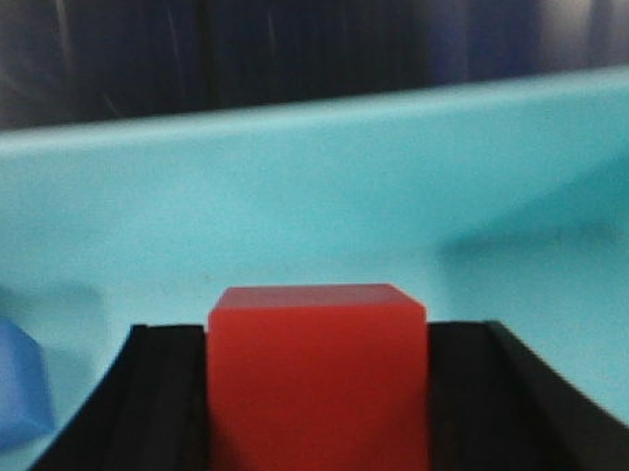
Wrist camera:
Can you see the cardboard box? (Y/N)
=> N
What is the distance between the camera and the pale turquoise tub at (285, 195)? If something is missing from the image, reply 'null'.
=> Depth: 242 millimetres.
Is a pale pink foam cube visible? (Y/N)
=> N
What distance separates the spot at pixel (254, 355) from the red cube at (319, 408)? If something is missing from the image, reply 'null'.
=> Approximately 13 millimetres.
